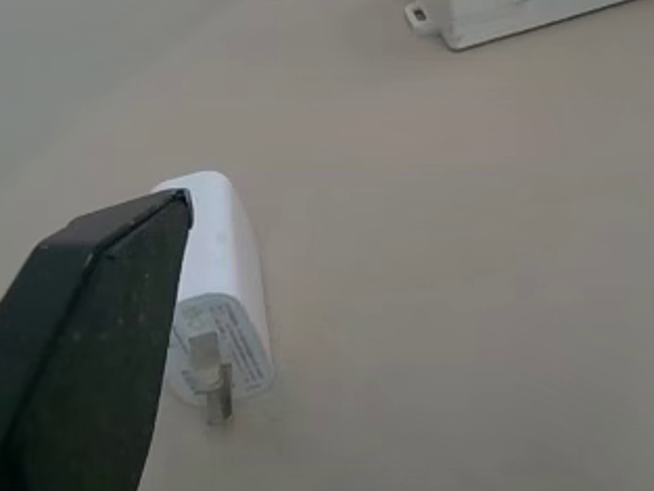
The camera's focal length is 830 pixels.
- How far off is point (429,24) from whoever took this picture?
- 32.1 centimetres
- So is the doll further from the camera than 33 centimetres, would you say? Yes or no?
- This photo doesn't show any doll.
